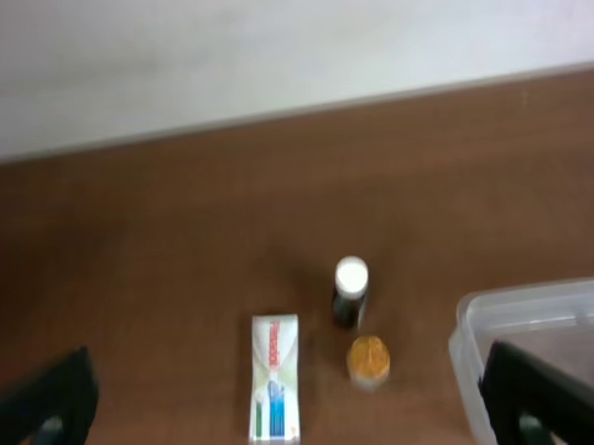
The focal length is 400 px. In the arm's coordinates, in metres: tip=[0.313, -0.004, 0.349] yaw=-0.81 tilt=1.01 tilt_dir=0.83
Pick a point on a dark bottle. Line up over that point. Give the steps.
Dark bottle: at (350, 267)
Where the gripper would land: (331, 442)
Gap right in the image ≈ 0.028 m
Gap up in the image ≈ 0.141 m
Image right, in the arm's axes = (cos(yaw), sin(yaw)) = (cos(-0.81), sin(-0.81)) = (0.689, -0.724)
Image up, in the arm's axes = (-sin(yaw), cos(yaw)) = (0.724, 0.689)
Move = gap right × image right + gap up × image up = 0.028 × (0.689, -0.724) + 0.141 × (0.724, 0.689) = (0.121, 0.077) m
Target = tip + move = (0.313, -0.004) + (0.121, 0.077) = (0.434, 0.073) m
Length of the move = √(0.121² + 0.077²) = 0.143 m
Lined up already (within 0.02 m)? 0.143 ≥ 0.02, so no
